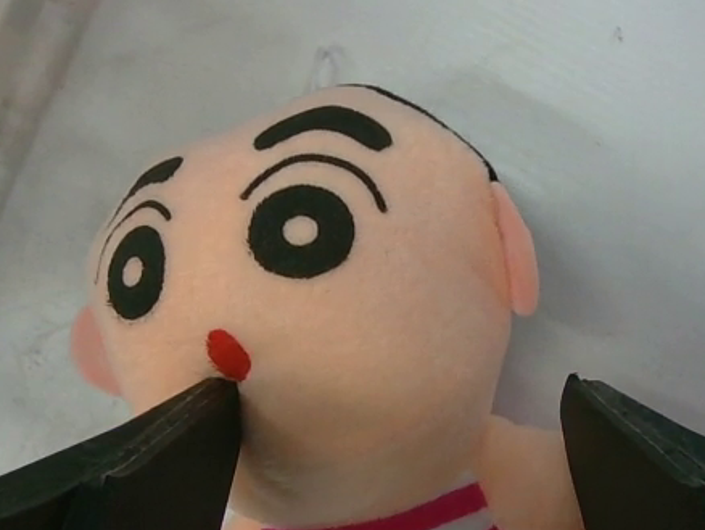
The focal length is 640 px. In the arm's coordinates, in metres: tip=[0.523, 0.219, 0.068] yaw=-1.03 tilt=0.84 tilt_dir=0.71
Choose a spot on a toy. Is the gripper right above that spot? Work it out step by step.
Toy: at (332, 255)
Going straight down, the gripper lands at: (389, 380)
Offset right in the image ~ -0.009 m
Offset up in the image ~ 0.028 m
Image right, in the arm's axes = (cos(yaw), sin(yaw)) = (cos(-1.03), sin(-1.03)) = (0.515, -0.857)
Image up, in the arm's axes = (-sin(yaw), cos(yaw)) = (0.857, 0.515)
Move = offset right * image right + offset up * image up = -0.009 * (0.515, -0.857) + 0.028 * (0.857, 0.515) = (0.019, 0.022) m
Goal = tip + move = (0.523, 0.219) + (0.019, 0.022) = (0.542, 0.241) m
Distance to move = sqrt(0.019**2 + 0.022**2) = 0.029 m
Lined up (within 0.02 m)? 0.029 >= 0.02, so no
